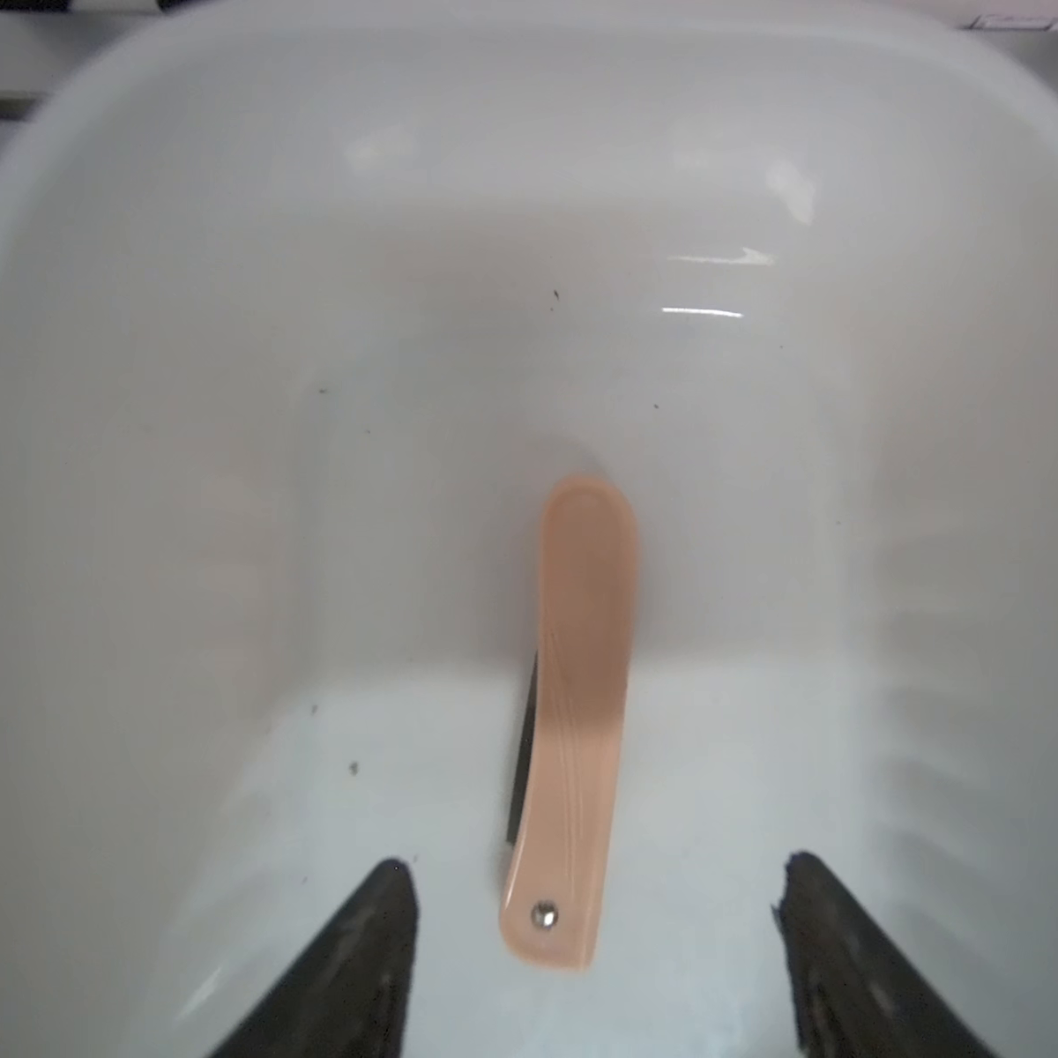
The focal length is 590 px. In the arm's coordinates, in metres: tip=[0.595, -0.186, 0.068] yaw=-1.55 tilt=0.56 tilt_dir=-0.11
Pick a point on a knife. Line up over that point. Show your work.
Knife: pixel (575, 713)
Where the gripper would land: (588, 819)
Offset right in the picture ≈ -0.003 m
Offset up in the picture ≈ 0.020 m
Picture right, in the arm's axes = (cos(yaw), sin(yaw)) = (cos(-1.55), sin(-1.55)) = (0.021, -1.000)
Picture up, in the arm's axes = (-sin(yaw), cos(yaw)) = (1.000, 0.021)
Move = offset right × picture right + offset up × picture up = -0.003 × (0.021, -1.000) + 0.020 × (1.000, 0.021) = (0.020, 0.003) m
New position = tip + move = (0.595, -0.186) + (0.020, 0.003) = (0.615, -0.183) m
Length of the move = √(0.020² + 0.003²) = 0.02022 m
Already lined up (within 0.02 m)? 0.02022 ≥ 0.02, so no
